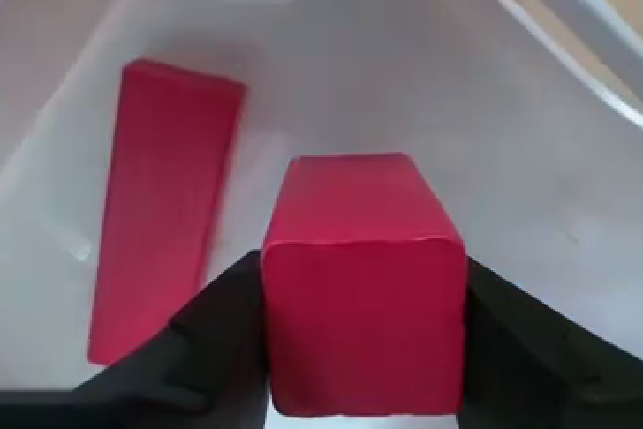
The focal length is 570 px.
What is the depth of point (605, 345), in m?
0.071
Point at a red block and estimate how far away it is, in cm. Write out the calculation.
Pixel: (364, 270)
Endpoints: (264, 286), (465, 283)
Apparent size = √((465 - 264)² + (286 - 283)²) = 201 px
Actual size ≈ 2.9 cm
Distance = focal length · actual size / apparent size = 570 · 2.9 / 201 = 8.2 cm
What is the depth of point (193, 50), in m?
0.153
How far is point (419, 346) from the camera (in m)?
0.083
